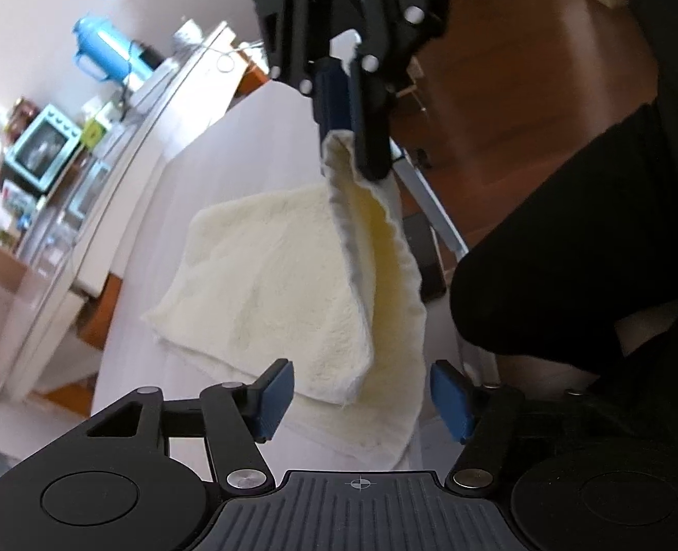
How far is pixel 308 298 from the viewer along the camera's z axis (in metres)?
0.223

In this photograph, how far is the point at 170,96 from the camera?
64.2cm

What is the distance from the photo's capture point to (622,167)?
0.277 m

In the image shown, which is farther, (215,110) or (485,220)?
(485,220)

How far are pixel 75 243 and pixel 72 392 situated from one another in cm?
71.1

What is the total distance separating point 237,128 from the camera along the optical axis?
46.6cm

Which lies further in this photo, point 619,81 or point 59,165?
point 59,165

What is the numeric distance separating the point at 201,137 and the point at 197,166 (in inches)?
4.09

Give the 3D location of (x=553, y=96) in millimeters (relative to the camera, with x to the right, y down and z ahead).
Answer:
(739, -627, 1080)

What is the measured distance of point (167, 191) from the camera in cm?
51.9

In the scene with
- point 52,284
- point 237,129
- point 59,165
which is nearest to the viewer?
point 52,284

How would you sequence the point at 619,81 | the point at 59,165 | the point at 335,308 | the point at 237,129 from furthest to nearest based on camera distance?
the point at 59,165, the point at 619,81, the point at 237,129, the point at 335,308

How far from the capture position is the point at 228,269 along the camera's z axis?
291 millimetres

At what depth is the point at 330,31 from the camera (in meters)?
0.140

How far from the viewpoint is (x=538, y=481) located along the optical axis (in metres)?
0.050

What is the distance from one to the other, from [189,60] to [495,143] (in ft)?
3.104

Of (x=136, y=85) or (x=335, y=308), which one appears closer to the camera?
(x=335, y=308)

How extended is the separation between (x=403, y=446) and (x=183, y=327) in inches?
8.23

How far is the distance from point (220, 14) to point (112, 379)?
1.457 meters

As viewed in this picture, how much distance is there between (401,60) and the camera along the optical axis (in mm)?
119

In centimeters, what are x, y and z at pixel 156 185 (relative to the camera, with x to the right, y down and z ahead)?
(-30.3, -14.7, 57.5)

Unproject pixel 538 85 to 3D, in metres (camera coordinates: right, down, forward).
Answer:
(0.724, -0.702, 1.145)

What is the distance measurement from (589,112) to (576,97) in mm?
97
